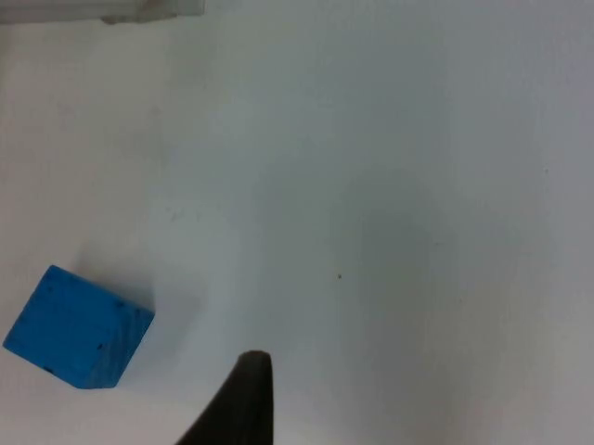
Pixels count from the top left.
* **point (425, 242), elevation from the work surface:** 0 mm.
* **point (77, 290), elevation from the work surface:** 51 mm.
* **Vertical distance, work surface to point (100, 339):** 51 mm.
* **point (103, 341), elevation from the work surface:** 51 mm.
